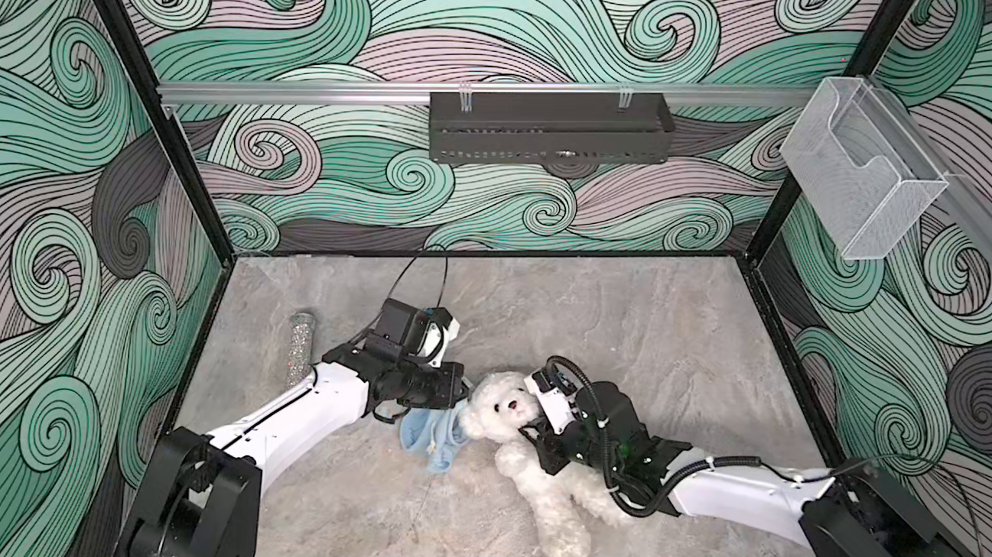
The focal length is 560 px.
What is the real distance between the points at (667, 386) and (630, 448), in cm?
37.2
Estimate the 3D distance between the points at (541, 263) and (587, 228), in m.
0.131
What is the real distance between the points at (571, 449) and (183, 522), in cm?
48.5
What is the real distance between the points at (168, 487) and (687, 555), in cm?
72.4
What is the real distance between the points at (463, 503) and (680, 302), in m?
0.609
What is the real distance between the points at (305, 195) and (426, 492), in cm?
64.2
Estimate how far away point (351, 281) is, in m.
1.195
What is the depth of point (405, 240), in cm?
123.7
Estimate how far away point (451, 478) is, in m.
0.907
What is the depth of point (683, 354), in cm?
106.7
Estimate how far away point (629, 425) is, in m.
0.681
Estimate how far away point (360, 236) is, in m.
1.231
